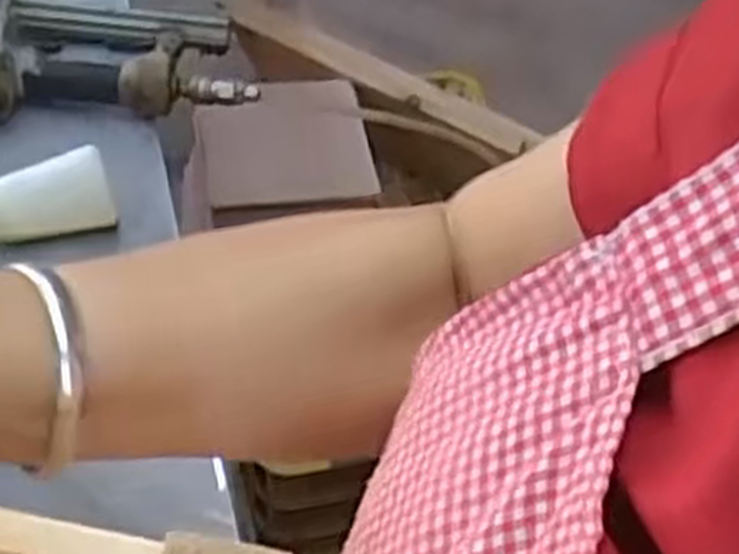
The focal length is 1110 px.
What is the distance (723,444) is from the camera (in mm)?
199

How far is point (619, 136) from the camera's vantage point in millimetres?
302

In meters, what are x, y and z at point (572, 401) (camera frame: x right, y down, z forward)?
(0.042, 0.026, 0.230)

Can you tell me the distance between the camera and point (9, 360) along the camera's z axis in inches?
12.12

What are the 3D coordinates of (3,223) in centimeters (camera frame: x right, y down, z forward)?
(-28.2, -4.1, 86.3)

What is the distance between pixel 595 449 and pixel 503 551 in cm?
2.9

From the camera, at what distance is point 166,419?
341 millimetres

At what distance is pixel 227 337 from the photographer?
0.344 meters

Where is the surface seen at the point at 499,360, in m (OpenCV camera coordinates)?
(0.030, 0.019, 0.255)

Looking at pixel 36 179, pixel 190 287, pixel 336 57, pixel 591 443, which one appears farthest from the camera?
pixel 336 57

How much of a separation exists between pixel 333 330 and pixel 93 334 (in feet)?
0.242

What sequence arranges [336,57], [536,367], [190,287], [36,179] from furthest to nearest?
[336,57] > [36,179] > [190,287] > [536,367]

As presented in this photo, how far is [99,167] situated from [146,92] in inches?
3.99

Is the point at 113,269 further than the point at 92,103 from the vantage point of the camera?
No

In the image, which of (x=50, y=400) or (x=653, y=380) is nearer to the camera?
(x=653, y=380)

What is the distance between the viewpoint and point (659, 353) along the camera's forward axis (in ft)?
0.722

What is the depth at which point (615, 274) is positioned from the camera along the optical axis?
9.22 inches

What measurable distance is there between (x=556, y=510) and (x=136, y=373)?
6.20 inches

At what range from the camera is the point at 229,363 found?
34.4 cm

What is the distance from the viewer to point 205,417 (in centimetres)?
34.6

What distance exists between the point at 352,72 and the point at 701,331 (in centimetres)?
110.0

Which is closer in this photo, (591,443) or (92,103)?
(591,443)

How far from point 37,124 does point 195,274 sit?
64.3 centimetres
